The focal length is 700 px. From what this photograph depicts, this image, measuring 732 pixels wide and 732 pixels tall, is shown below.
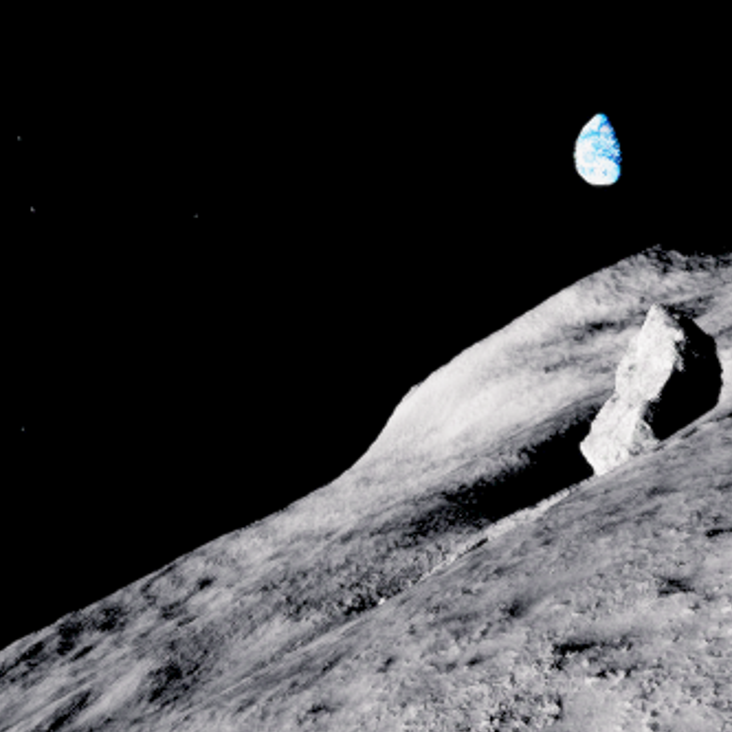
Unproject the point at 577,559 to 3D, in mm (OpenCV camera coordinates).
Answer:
(2681, 2554, 8852)

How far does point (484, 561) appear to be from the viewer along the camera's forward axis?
44.4ft

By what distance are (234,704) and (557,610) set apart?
26.6ft

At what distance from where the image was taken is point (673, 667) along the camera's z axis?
431 centimetres

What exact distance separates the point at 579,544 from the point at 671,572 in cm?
367

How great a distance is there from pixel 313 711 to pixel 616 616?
437cm

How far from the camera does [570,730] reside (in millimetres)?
4170

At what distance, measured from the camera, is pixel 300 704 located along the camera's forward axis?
29.9 feet

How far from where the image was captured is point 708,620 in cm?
476

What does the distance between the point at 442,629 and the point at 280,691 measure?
374 cm

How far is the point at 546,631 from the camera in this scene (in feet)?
21.0

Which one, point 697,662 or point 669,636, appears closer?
point 697,662

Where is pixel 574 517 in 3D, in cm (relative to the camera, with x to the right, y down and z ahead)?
(379, 289, 1276)

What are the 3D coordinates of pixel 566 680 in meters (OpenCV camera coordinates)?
(1.48, 2.37, 4.99)

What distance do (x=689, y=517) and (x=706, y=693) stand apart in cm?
458

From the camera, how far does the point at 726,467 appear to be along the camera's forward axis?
391 inches

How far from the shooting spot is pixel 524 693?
517 centimetres

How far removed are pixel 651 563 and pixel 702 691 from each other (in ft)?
10.3

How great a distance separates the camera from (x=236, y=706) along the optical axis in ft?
39.4
